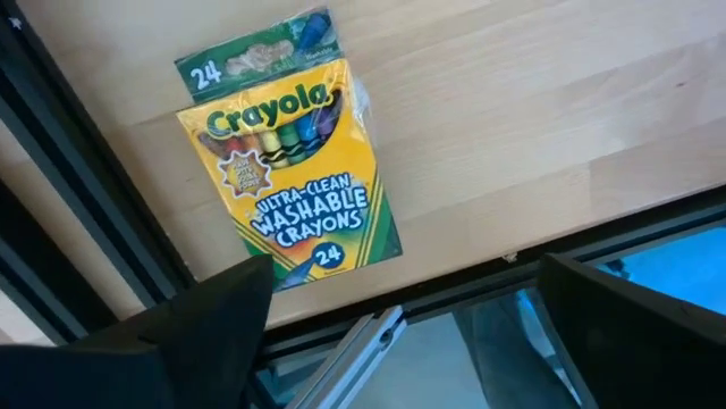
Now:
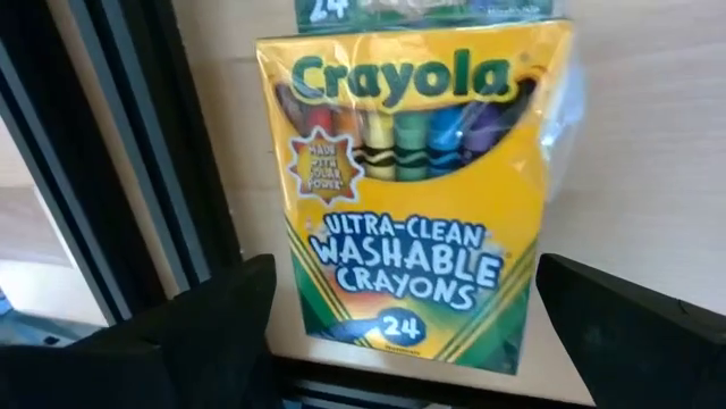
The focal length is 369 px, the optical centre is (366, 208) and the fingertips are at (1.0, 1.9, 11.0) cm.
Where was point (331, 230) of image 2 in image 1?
[263, 211]
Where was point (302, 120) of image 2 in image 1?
[222, 150]
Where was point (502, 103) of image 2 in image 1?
[328, 105]
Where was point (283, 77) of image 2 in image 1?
[201, 129]
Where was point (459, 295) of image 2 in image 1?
[352, 219]
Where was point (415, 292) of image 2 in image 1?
[327, 228]
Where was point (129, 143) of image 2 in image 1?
[76, 206]
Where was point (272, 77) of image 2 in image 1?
[195, 131]
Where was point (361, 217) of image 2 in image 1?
[278, 195]
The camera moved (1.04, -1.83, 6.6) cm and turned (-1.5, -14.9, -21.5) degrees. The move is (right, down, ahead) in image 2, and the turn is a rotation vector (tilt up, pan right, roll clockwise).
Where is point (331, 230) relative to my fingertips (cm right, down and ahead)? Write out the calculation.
Match in image 1: (263, 211)
Lens distortion: small
With the camera's turn undone = (263, 211) rotated by (1.5, 14.9, 21.5) degrees = (367, 182)
Parallax in y = 182 - 230 = -48 px
Pixels from centre = 182 - 208 = -26 px
Depth = (focal length * move down - pixels from centre * move ahead) / parallax = (369 * (-1.83) - (-26) * 6.6) / (-48) = (-675.27 - (-171.6)) / (-48) = -503.67 / (-48) = 10.5 cm
Right of the camera = (x - centre x) * depth / focal length = (331 - 366) * 10.5 / 369 = -1.0 cm
Down from the camera = (y - centre y) * depth / focal length = (230 - 208) * 10.5 / 369 = 0.6 cm
Offset = (right, down, depth) - fingertips = (-1.0, 0.6, 10.5) - (1.0, 1.9, 11.0) = (-2.0, -1.3, -0.5) cm
Between the fingers? maybe
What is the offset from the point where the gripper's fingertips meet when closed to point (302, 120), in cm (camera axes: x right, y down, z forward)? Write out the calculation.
Match in image 1: (222, 150)
Lens distortion: small
With the camera's turn undone = (222, 150) rotated by (1.5, 14.9, 21.5) degrees = (353, 115)
Parallax in x = 353 - 302 = 51 px
Pixels from centre = 353 - 366 = -13 px
Depth = (focal length * move right - pixels from centre * move ahead) / parallax = (369 * 1.04 - (-13) * 6.6) / 51 = (383.76 - (-85.8)) / 51 = 469.56 / 51 = 9.2 cm
Right of the camera = (x - centre x) * depth / focal length = (302 - 366) * 9.2 / 369 = -1.6 cm
Down from the camera = (y - centre y) * depth / focal length = (120 - 208) * 9.2 / 369 = -2.2 cm
Offset = (right, down, depth) - fingertips = (-1.6, -2.2, 9.2) - (1.0, 1.9, 11.0) = (-2.6, -4.1, -1.8) cm
Between the fingers? no
